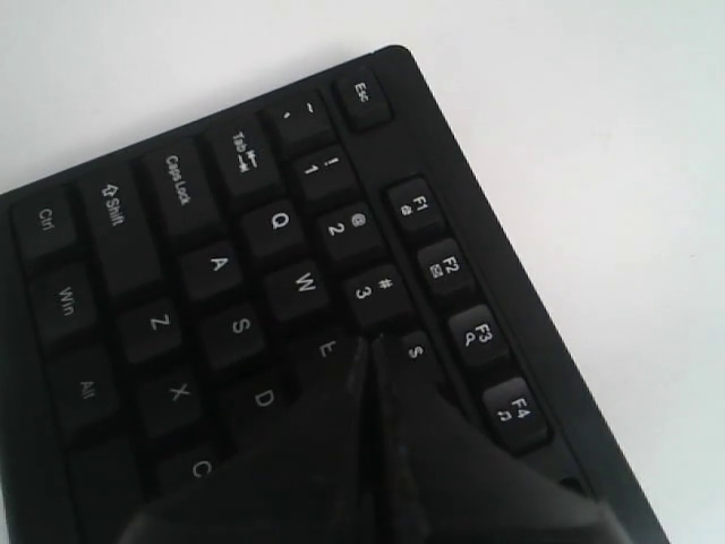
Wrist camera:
Which way and how far, horizontally and vertically, to line the fingers up with the keyboard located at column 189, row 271 (m)? Roughly is fine.
left: 0.05 metres, up: 0.02 metres
how far do I still have to push forward to be even with the keyboard
[m] Roughly is fine.
0.04 metres
